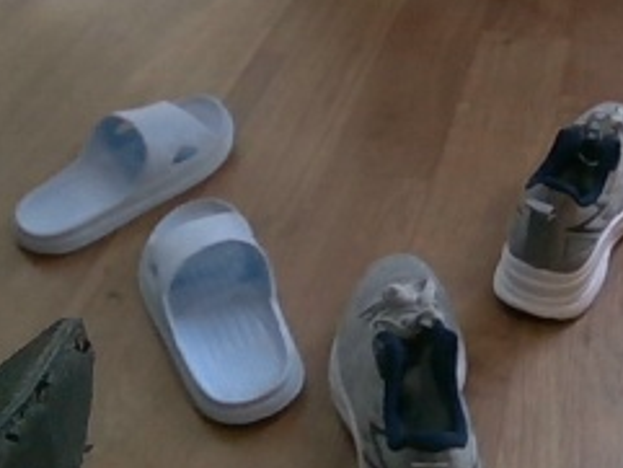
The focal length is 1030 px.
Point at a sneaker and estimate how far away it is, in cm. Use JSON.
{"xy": [396, 350], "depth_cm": 61.4}
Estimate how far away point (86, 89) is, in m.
1.130
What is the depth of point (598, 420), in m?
0.739
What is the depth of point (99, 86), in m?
1.136
